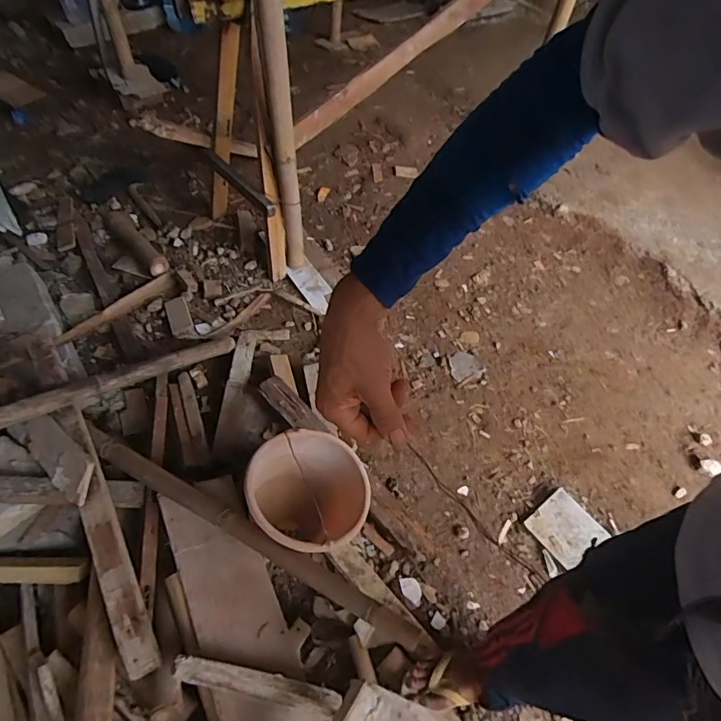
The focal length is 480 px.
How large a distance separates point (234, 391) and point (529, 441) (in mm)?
849

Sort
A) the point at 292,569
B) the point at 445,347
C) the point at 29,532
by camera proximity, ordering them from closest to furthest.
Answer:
the point at 292,569
the point at 29,532
the point at 445,347

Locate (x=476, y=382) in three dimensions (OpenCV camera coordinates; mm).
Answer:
(351, 67, 1459)

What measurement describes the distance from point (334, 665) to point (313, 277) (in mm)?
1148

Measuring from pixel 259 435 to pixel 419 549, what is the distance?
50.9 cm

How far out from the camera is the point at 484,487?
1.281m

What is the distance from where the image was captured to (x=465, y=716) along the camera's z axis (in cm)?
100.7

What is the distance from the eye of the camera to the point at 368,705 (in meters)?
0.804

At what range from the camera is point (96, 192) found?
81.04 inches

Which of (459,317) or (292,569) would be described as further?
(459,317)

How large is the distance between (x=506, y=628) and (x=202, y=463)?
0.818m

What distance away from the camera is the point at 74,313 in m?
1.586

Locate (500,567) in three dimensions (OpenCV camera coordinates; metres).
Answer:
(0.341, 0.504, 1.177)

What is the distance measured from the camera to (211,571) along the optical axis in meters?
1.012

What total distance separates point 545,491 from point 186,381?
104.3cm

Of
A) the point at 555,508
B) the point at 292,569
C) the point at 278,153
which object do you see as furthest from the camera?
the point at 278,153

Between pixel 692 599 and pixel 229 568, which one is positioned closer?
pixel 692 599

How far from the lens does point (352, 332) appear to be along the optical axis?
38.1 centimetres

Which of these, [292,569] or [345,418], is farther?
[292,569]

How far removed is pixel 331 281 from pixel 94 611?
1151 mm

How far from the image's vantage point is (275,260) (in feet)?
5.377

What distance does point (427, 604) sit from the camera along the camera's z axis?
3.669 feet

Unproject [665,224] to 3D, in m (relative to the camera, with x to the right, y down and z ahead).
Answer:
(1.165, -0.518, 1.841)
